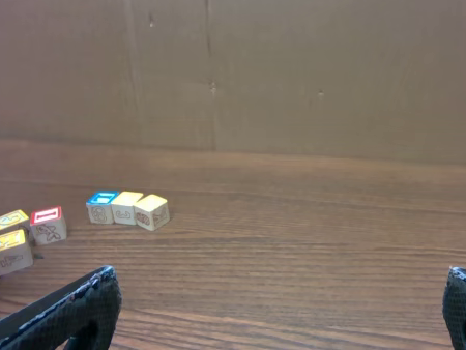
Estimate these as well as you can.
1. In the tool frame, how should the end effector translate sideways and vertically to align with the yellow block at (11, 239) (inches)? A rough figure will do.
You'd move 11 in left and 6 in down.
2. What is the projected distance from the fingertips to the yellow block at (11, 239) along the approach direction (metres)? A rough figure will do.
The yellow block at (11, 239) is 0.21 m ahead.
